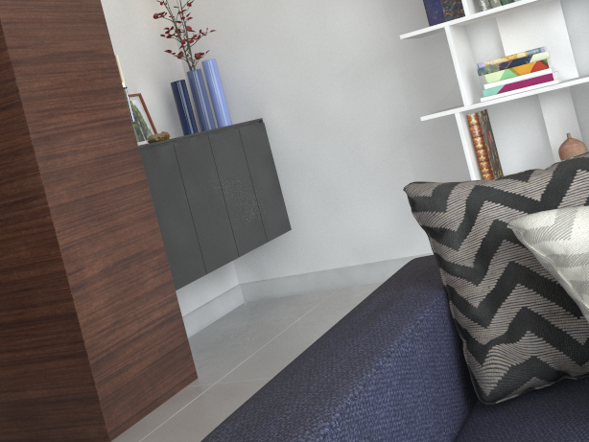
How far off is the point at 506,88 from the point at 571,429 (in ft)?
7.79

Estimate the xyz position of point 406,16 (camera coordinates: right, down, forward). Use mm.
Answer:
(514, -937, 3836)

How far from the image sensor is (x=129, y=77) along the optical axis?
395cm

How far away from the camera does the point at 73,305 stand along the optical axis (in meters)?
2.76

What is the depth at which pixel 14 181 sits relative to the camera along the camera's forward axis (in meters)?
2.76

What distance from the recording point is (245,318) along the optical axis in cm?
412

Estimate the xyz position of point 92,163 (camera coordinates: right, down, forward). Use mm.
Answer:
(-707, -201, 2943)

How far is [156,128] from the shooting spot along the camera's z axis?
4.08m

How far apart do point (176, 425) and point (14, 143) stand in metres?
1.06

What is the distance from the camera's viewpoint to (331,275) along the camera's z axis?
4.27m

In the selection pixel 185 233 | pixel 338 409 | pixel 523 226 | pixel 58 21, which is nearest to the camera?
pixel 338 409

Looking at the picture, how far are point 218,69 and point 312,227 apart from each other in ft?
3.03

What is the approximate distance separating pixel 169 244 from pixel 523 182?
6.61 feet

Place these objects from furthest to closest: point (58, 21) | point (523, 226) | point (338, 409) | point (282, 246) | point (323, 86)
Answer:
point (282, 246)
point (323, 86)
point (58, 21)
point (523, 226)
point (338, 409)

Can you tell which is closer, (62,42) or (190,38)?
(62,42)

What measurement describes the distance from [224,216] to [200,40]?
108 centimetres

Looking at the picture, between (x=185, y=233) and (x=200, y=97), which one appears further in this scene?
(x=200, y=97)

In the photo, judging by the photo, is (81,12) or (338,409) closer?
(338,409)

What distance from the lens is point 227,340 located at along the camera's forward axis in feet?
12.4

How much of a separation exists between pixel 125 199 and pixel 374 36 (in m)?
1.52

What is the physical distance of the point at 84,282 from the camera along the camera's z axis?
2.82 metres

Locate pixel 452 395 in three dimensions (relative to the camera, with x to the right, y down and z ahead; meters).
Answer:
(0.26, 0.29, 1.46)

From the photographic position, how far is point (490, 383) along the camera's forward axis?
1453 mm
